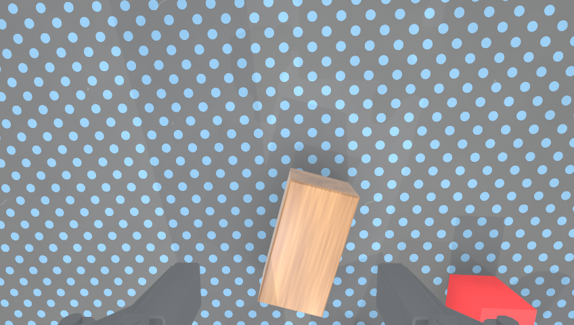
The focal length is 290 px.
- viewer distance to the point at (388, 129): 221 mm
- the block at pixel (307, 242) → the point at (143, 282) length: 157 mm
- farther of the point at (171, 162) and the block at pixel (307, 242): The point at (171, 162)
